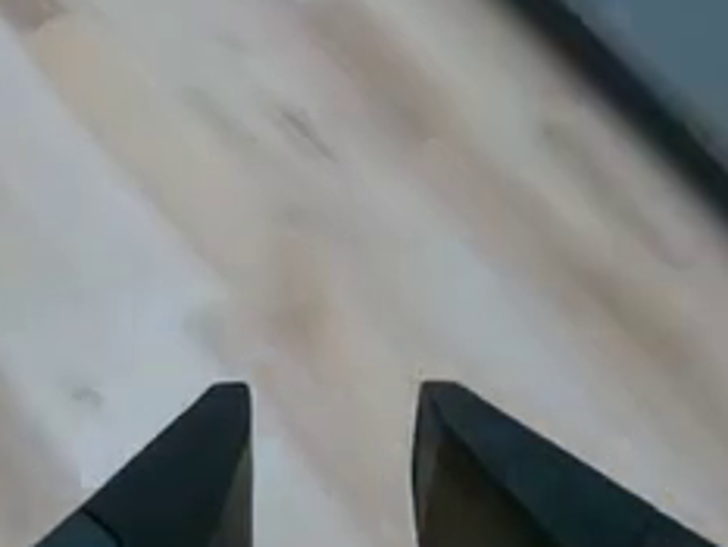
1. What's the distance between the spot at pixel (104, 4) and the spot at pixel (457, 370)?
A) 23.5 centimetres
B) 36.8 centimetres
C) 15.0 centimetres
A) 23.5 centimetres
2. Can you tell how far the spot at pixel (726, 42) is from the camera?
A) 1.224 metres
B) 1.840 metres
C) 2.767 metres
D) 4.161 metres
B) 1.840 metres
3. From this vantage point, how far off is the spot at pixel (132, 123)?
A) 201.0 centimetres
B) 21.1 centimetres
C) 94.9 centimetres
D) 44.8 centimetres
D) 44.8 centimetres
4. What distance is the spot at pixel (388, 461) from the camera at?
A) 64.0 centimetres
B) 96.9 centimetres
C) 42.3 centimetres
C) 42.3 centimetres
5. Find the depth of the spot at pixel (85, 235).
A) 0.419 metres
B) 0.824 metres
A) 0.419 metres
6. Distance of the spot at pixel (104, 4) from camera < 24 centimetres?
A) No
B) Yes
A) No
